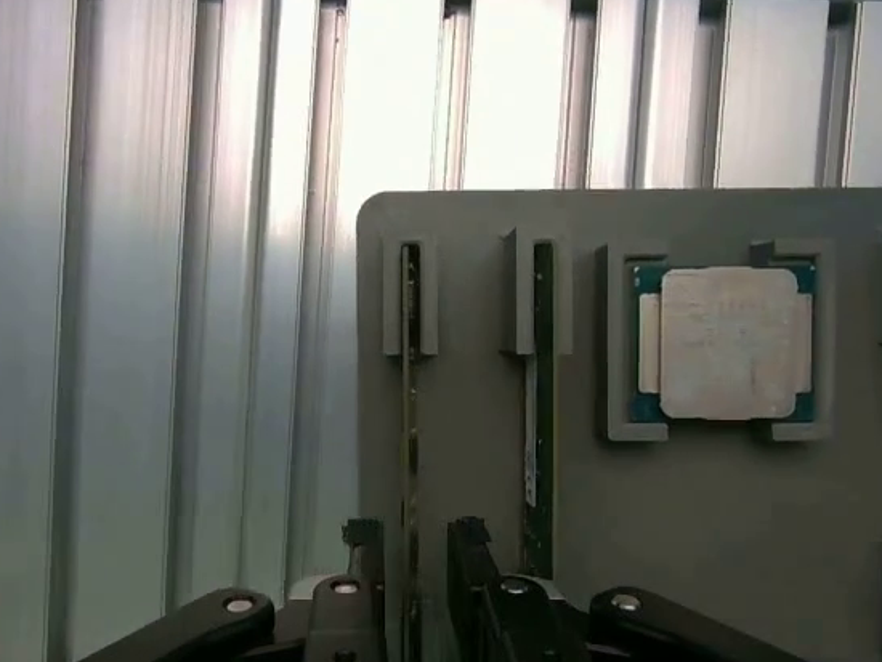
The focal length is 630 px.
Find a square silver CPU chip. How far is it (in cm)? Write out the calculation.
Pixel: (730, 319)
Edges: (731, 268), (731, 420)
Size in pixels = 420 - 268 = 152 px
Actual size ≈ 4.3 cm
Distance = focal length × actual size / size in pixels = 630 × 4.3 / 152 = 17.8 cm
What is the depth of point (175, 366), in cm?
20.6
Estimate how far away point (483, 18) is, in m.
0.200
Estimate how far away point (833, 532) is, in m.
0.190
